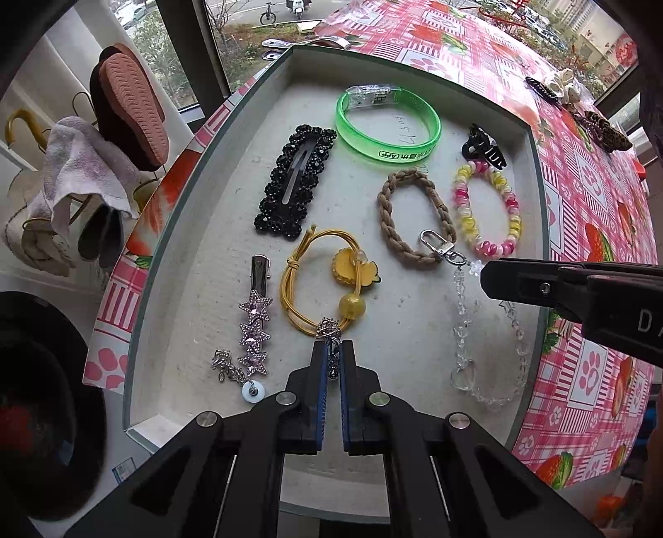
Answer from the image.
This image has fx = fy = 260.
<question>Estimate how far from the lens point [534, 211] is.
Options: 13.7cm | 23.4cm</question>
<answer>13.7cm</answer>
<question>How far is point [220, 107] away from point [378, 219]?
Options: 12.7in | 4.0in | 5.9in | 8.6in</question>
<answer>5.9in</answer>
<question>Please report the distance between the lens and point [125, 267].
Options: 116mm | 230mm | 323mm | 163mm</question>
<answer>116mm</answer>
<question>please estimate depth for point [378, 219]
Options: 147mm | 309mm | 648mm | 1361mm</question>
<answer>147mm</answer>
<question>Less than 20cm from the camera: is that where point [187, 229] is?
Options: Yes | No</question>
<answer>Yes</answer>
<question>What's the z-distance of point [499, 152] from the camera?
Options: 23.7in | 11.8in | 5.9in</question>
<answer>5.9in</answer>
